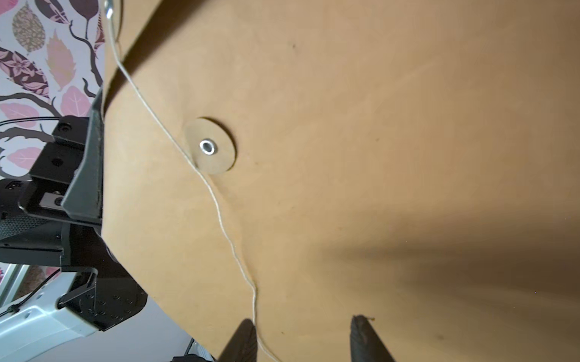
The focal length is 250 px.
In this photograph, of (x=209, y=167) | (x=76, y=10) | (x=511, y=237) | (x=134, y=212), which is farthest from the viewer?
(x=76, y=10)

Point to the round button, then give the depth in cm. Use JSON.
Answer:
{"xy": [209, 146], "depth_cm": 11.0}

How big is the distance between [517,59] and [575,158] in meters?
0.032

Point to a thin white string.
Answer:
[219,212]

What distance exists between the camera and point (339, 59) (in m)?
0.077

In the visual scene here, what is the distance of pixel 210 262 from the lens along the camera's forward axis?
14.6 centimetres

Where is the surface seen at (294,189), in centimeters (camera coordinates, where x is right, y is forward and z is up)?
(0.2, 10.6, -0.3)

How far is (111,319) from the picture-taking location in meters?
0.258

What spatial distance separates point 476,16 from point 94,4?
76.7 cm

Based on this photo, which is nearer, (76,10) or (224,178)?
(224,178)

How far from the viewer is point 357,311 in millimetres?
121

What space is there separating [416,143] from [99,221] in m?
0.191

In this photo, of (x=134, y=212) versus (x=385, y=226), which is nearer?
(x=385, y=226)

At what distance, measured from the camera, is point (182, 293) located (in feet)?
0.555

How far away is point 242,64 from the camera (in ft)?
0.293

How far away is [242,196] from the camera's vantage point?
0.383 feet

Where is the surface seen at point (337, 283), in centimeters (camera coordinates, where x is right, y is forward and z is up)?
(2.2, 11.8, -4.5)

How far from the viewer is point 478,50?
6.3 cm
